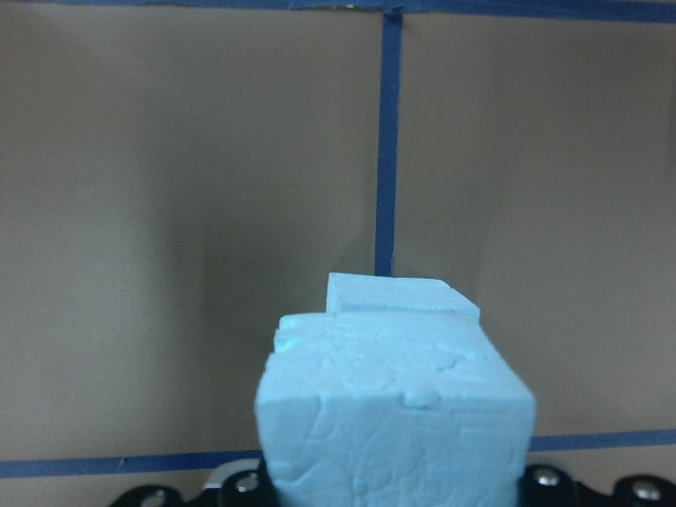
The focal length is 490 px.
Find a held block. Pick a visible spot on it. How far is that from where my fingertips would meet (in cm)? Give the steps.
Where the fingertips would meet: pixel (378, 431), depth ≈ 16.0 cm
Held block: pixel (396, 412), depth ≈ 11.6 cm
Ahead = object depth - fingertip depth = 11.6 - 16.0 = -4.4 cm
Right of the fingertips ≈ 0.1 cm
Down from the fingertips ≈ -2.0 cm
Total distance = √(ahead² + right² + down²) = √((-4.4)² + 0.1² + (-2.0)²) = 4.8 cm
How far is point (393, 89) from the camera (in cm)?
24.7
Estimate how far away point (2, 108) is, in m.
0.233
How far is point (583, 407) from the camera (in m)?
0.286
